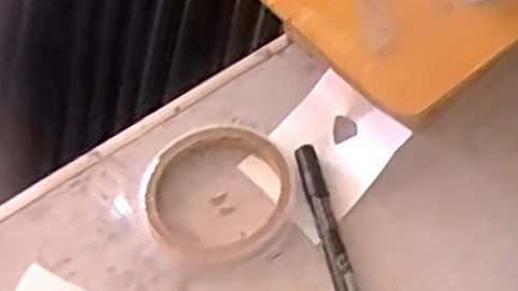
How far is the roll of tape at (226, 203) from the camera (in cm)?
50.2
